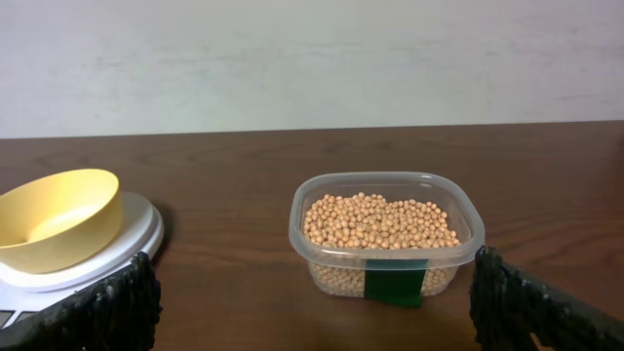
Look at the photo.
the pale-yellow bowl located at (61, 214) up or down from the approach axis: down
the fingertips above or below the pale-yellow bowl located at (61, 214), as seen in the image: below
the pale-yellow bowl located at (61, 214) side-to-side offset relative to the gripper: left 0.265 metres
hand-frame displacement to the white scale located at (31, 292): left 0.242 metres, down 0.136 metres, forward 0.132 metres
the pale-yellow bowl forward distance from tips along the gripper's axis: 0.212 metres
